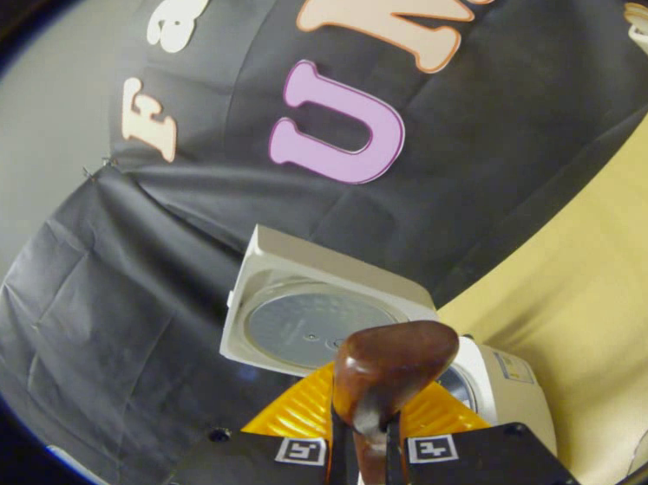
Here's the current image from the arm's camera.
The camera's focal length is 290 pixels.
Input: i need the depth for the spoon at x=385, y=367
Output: approximately 6.6 cm
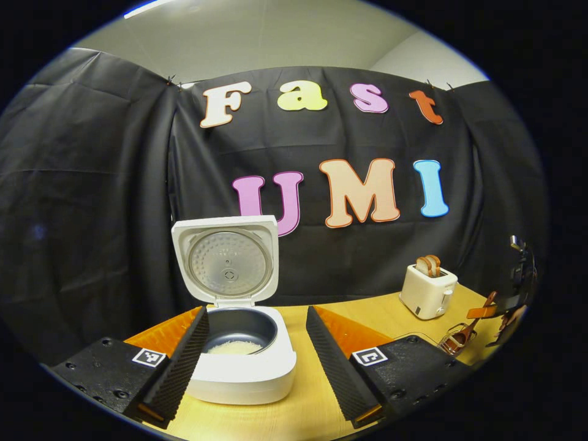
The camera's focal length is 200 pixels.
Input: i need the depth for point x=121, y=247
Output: approximately 45.9 cm
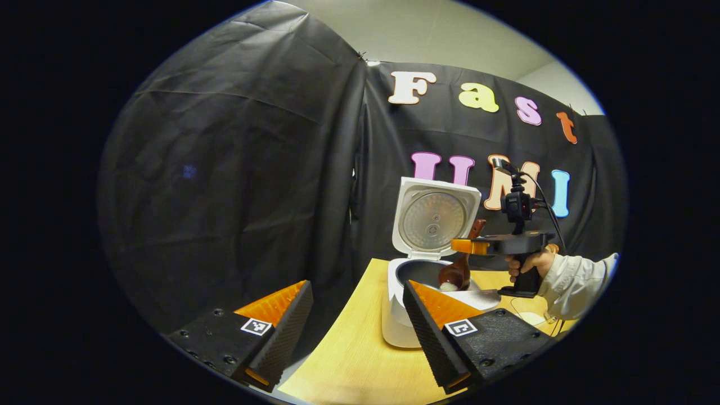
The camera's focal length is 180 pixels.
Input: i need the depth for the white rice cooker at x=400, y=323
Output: approximately 25.2 cm
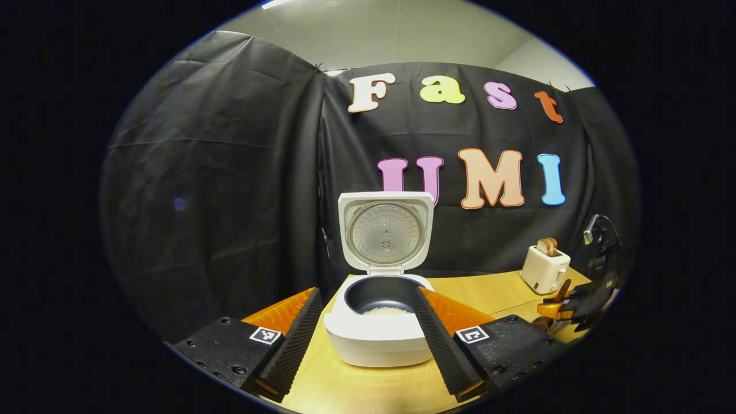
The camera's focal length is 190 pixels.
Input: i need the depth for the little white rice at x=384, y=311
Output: approximately 44.6 cm
